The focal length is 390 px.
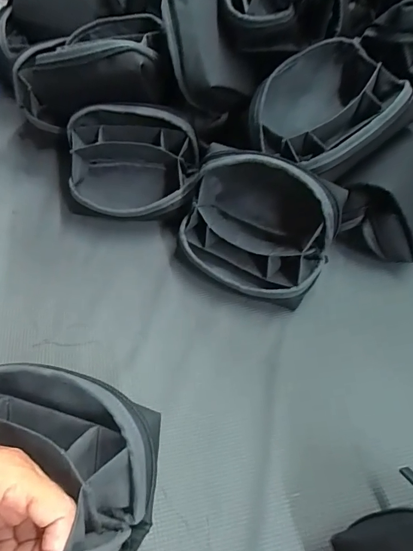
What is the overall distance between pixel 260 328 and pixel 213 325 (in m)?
0.051

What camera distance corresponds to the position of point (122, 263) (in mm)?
483

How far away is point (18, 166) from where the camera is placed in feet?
2.064

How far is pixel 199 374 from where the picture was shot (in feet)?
1.262

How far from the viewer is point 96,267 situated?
48.3cm

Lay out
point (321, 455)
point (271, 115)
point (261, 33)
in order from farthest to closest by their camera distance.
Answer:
point (271, 115)
point (261, 33)
point (321, 455)

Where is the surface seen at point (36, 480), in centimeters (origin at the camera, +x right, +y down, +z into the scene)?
(-9.1, 11.0, 20.3)

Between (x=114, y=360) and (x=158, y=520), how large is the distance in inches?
5.97

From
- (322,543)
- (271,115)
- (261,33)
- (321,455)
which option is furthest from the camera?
(271,115)

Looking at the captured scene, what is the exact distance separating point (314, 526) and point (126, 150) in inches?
18.60

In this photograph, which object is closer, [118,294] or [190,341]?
[190,341]

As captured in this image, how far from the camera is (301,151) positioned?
1.520ft

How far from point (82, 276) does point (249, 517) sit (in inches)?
12.47

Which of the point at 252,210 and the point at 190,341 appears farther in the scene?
the point at 252,210

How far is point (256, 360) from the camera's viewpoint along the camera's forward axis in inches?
15.33

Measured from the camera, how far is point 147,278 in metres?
0.464

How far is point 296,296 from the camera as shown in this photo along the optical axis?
16.33 inches

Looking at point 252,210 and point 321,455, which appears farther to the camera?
point 252,210

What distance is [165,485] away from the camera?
0.330m

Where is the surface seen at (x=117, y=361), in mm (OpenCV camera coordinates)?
(-93, 90, 398)

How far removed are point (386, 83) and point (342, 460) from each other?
41.3 centimetres

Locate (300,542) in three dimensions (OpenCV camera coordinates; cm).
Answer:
(7.6, 21.6, 31.1)

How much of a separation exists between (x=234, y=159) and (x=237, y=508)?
32.4 cm
